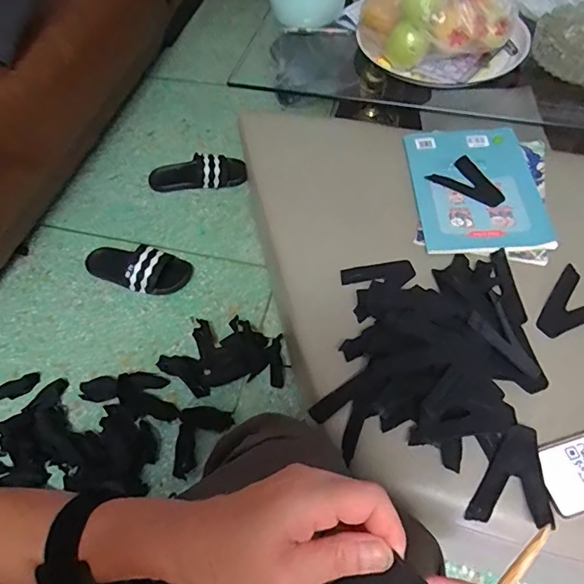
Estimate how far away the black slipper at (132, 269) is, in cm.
106.6
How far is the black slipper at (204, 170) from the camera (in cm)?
120.1
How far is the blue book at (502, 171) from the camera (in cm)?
74.1
